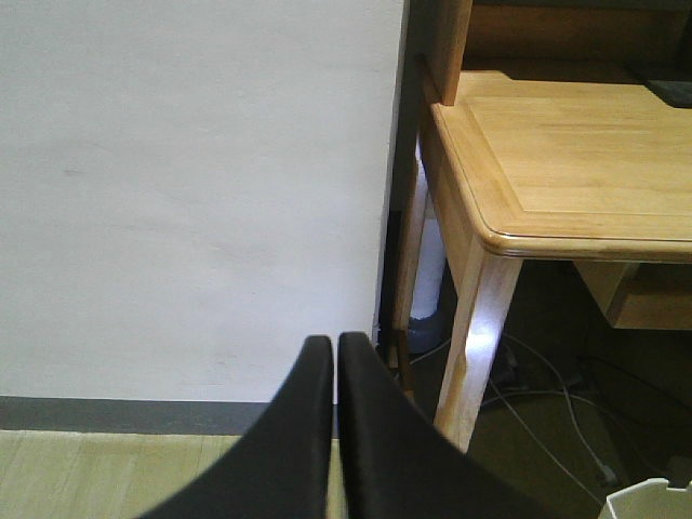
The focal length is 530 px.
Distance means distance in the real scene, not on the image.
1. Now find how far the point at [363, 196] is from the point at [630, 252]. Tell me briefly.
Roughly 16.2 inches in a straight line.
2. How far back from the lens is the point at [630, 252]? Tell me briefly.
Maybe 18.2 inches.
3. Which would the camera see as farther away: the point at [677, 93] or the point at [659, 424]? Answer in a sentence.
The point at [659, 424], it's more distant.
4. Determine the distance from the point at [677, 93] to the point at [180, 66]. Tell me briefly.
25.1 inches or so.
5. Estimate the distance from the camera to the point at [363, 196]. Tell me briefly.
Approximately 31.8 inches.
